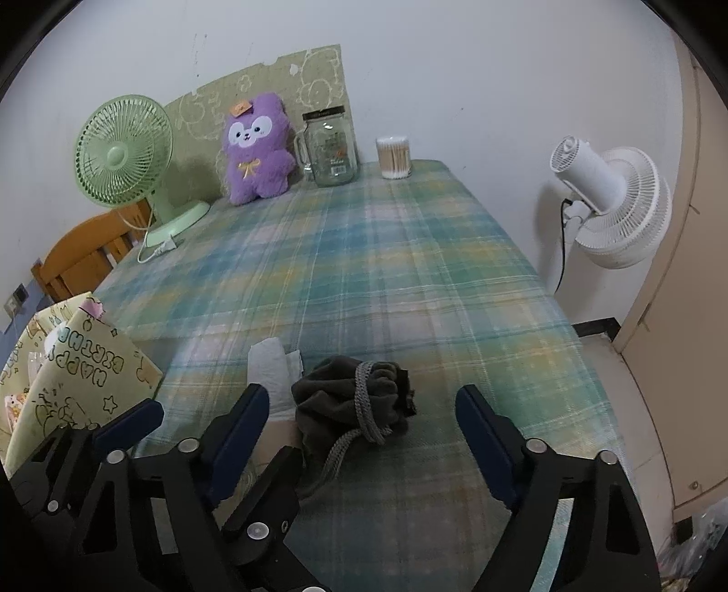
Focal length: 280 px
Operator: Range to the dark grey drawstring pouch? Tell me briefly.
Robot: It's about 123mm away.
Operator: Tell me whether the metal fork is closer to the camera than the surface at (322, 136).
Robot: I don't see any metal fork in this image.
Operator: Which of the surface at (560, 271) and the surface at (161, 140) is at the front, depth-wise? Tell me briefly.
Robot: Pretty sure it's the surface at (161, 140).
